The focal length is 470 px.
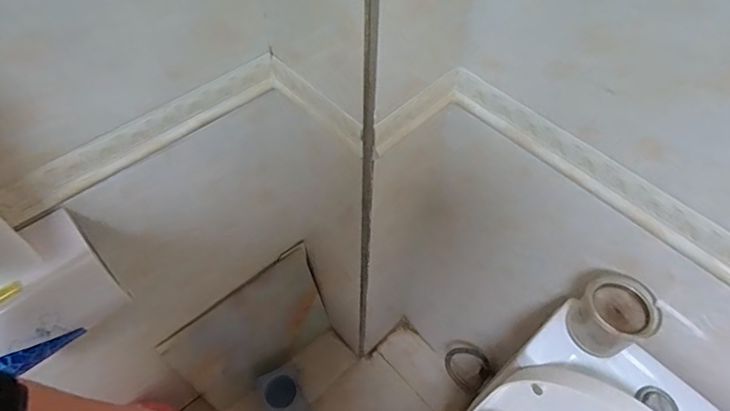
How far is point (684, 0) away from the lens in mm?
478

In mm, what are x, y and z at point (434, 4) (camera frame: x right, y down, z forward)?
(86, -250, 591)

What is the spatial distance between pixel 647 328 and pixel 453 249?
422mm

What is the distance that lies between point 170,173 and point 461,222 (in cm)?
55.5

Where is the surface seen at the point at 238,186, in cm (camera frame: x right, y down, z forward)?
(-24.2, -3.7, 89.4)

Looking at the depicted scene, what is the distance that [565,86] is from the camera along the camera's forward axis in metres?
0.624

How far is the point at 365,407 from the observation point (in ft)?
4.395

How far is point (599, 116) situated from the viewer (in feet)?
1.986

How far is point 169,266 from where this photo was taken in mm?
879

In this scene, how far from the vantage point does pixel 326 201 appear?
1.052 meters

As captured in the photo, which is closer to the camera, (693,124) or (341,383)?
(693,124)

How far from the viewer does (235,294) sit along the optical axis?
110.5 centimetres

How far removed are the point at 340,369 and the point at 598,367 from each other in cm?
84.8

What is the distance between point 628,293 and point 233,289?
796 mm

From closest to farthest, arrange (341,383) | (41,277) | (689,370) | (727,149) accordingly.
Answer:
(727,149), (41,277), (689,370), (341,383)

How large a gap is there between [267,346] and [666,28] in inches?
44.55

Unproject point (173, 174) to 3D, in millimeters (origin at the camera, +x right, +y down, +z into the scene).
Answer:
(-322, -52, 783)

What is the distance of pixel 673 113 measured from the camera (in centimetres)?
52.9

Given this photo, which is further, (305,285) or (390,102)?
(305,285)

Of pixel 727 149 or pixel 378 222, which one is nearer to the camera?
pixel 727 149

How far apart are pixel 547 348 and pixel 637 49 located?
425 mm

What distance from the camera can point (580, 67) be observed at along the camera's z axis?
23.56 inches

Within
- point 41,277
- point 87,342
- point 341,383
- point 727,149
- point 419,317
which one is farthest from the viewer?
point 341,383
